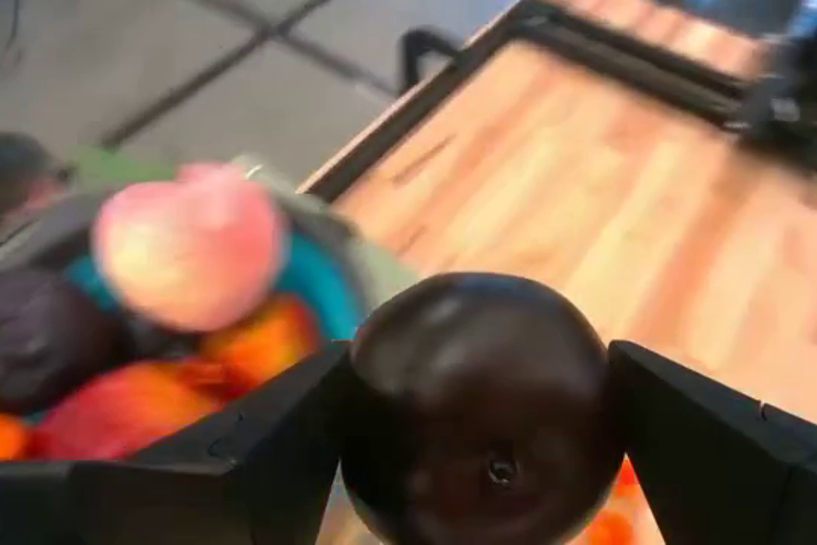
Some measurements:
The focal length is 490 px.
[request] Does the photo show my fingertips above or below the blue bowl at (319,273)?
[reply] Below
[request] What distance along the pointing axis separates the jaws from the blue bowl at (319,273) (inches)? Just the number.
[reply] 5.3
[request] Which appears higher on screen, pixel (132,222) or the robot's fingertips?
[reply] Pixel (132,222)
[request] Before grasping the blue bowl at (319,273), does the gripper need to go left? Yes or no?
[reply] Yes
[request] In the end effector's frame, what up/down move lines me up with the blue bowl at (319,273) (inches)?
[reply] 1.0 down
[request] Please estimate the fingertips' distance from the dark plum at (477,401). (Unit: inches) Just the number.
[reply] 1.0
